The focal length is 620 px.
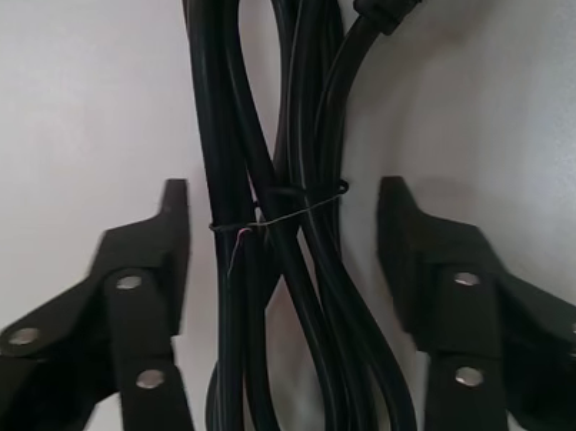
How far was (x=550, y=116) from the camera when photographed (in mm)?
190

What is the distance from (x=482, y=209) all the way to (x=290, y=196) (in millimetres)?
63

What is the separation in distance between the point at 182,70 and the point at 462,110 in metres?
0.093

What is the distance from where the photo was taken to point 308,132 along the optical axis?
6.90 inches

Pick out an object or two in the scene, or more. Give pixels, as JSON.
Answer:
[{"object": "bundled power cord", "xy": [280, 269]}]

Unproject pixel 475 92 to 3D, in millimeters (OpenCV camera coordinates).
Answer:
(57, -38, 192)

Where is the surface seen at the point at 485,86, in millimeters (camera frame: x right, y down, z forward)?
(60, -40, 192)

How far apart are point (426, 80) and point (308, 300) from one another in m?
0.077

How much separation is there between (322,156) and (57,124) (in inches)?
4.12

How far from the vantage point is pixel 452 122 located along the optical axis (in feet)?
0.638

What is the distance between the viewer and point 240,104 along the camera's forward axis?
0.558 ft

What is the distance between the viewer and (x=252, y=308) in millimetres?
179

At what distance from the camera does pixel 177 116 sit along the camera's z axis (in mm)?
213

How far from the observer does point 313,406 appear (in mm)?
211

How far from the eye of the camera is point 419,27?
192 millimetres
